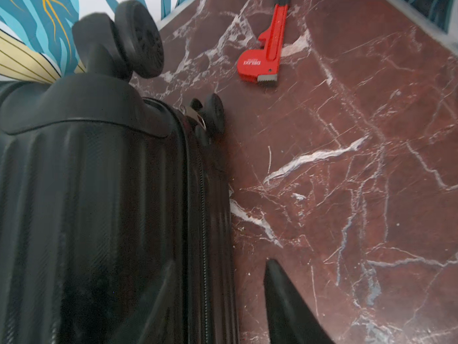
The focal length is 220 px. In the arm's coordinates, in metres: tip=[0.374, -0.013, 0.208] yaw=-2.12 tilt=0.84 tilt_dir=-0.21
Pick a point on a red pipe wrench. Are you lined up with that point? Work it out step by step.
Red pipe wrench: pixel (259, 62)
Going straight down, the gripper lands at: (274, 239)
Offset right in the image ~ -0.002 m
Offset up in the image ~ 0.214 m
Image right, in the arm's axes = (cos(yaw), sin(yaw)) = (cos(-2.12), sin(-2.12)) = (-0.522, -0.853)
Image up, in the arm's axes = (-sin(yaw), cos(yaw)) = (0.853, -0.522)
Move = offset right * image right + offset up * image up = -0.002 * (-0.522, -0.853) + 0.214 * (0.853, -0.522) = (0.184, -0.110) m
Target = tip + move = (0.374, -0.013) + (0.184, -0.110) = (0.558, -0.123) m
Distance to move = sqrt(0.184**2 + (-0.110)**2) = 0.214 m
Lined up (within 0.02 m)? 0.214 >= 0.02, so no
